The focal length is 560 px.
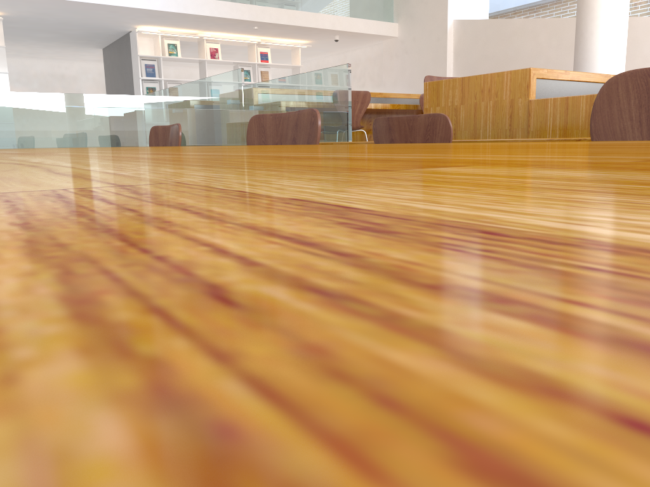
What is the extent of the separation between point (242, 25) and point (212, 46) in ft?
3.17

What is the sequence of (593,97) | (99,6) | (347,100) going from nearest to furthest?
(593,97) < (347,100) < (99,6)

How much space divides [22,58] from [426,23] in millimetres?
7856

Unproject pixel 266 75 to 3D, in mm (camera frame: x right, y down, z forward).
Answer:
(-999, -2886, 9677)

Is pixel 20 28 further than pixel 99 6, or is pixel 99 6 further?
pixel 20 28

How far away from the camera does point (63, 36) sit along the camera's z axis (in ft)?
29.3

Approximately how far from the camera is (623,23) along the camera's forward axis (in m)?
4.91

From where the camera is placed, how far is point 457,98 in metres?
3.21

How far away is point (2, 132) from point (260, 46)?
766 centimetres

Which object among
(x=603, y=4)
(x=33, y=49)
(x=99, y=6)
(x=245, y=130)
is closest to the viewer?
(x=245, y=130)

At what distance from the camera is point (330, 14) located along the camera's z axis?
8884 millimetres

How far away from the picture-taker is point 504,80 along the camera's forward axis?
115 inches

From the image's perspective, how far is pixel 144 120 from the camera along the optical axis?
292 cm

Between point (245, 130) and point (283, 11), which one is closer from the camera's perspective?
point (245, 130)

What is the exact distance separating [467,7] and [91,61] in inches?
301

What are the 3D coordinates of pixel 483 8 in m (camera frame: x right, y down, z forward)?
(2.38, -3.53, 8.46)

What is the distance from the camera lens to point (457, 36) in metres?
8.62

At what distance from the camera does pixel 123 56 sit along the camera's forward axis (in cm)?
910

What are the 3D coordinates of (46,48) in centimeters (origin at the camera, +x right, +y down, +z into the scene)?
(-494, -346, 999)

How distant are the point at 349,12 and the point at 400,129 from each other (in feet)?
26.0

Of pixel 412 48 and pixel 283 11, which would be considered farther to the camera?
pixel 412 48

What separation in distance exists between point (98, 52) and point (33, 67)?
5.85 feet

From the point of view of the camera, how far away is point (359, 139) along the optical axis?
18.9 ft
